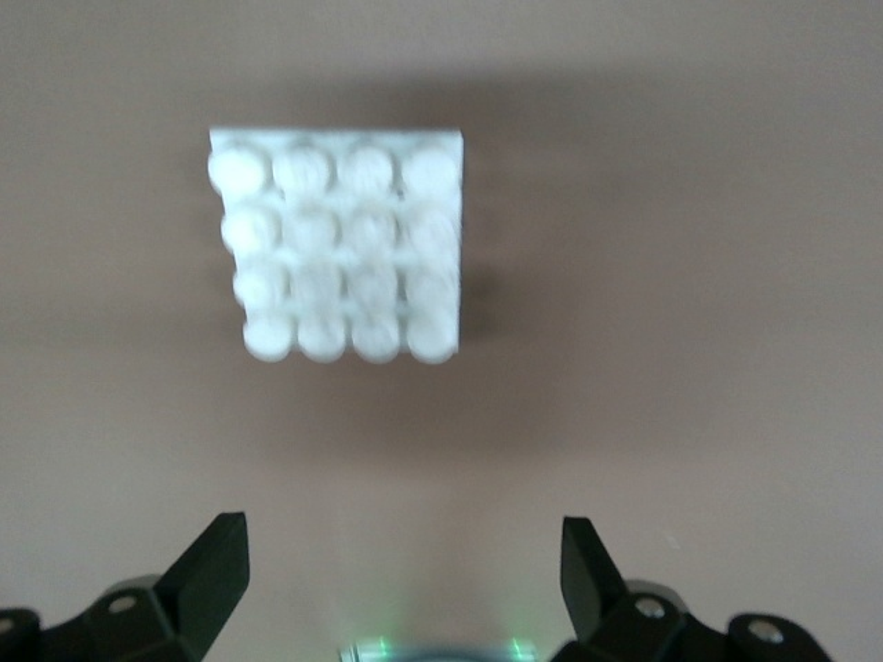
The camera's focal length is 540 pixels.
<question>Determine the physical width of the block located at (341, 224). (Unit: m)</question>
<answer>That'd be about 0.125m.</answer>
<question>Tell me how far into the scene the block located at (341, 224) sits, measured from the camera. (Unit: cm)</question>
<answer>The camera is 28.2cm from the block located at (341, 224).</answer>
